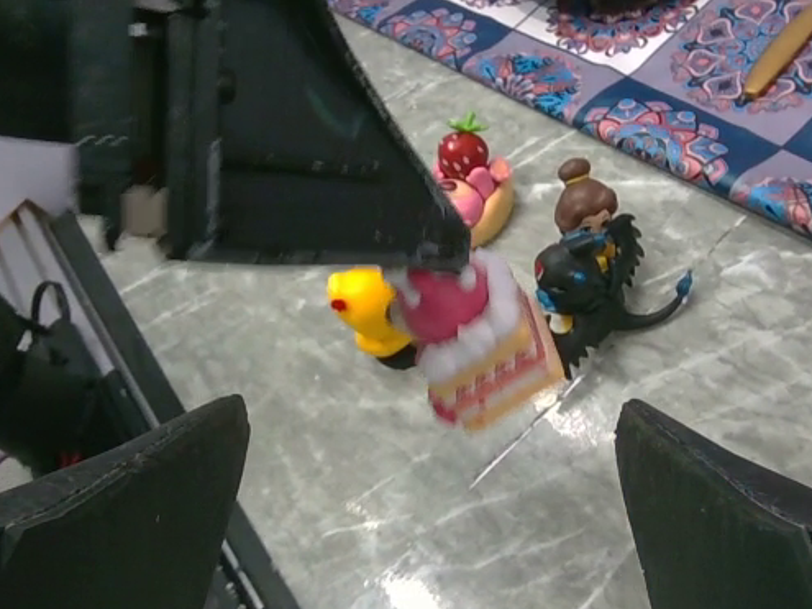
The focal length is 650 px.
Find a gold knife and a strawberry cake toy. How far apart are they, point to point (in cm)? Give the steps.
Gold knife: at (784, 51), depth ≈ 38.6 cm
Strawberry cake toy: at (474, 178), depth ≈ 38.4 cm
Difference in the image plane ≈ 20.3 cm
Depth difference = 38.6 − 38.4 = 0.2 cm
Straight-line distance = √(difference in the image plane² + depth difference²) = √(20.3² + 0.2²) = 20.3 cm
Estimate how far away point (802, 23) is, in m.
0.391
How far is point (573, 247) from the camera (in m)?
0.306
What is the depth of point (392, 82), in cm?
51.6
